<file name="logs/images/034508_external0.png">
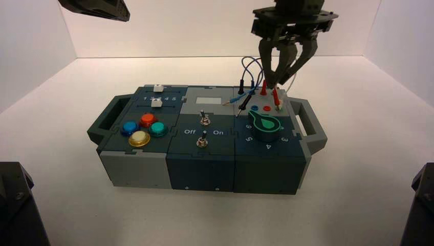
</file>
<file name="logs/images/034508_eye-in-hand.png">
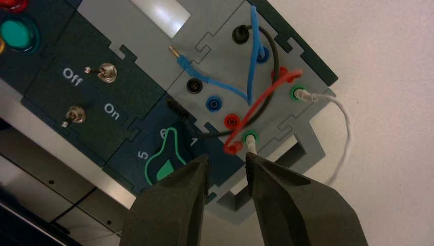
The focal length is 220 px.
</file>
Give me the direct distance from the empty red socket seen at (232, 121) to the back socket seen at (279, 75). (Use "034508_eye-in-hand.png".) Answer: Roughly 2.2in
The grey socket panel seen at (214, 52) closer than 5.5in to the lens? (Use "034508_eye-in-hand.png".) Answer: No
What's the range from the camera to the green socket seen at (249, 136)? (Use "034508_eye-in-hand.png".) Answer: Roughly 7.7in
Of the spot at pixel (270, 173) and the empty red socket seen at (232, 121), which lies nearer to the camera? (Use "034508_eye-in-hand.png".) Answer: The spot at pixel (270, 173)
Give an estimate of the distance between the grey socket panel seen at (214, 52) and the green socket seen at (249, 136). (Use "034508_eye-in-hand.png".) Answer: Roughly 3.1in
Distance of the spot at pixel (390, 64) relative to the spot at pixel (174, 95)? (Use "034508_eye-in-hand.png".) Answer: Roughly 9.8in
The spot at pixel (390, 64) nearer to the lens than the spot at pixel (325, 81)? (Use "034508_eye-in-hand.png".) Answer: No
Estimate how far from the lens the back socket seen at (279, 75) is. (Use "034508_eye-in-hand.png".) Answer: Roughly 7.1in
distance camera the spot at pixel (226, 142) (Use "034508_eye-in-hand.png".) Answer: Roughly 8.0in
